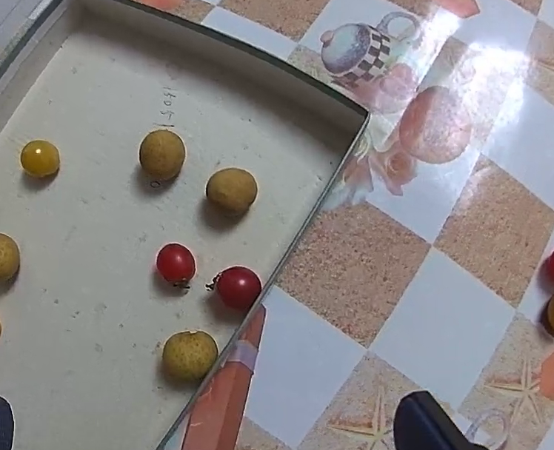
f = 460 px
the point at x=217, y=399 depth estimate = 229 millimeters.
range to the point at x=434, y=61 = 264 millimeters.
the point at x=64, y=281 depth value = 238 millimeters.
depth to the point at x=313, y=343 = 233 millimeters.
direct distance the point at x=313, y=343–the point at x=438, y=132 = 141 millimeters.
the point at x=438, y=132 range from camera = 254 millimeters.
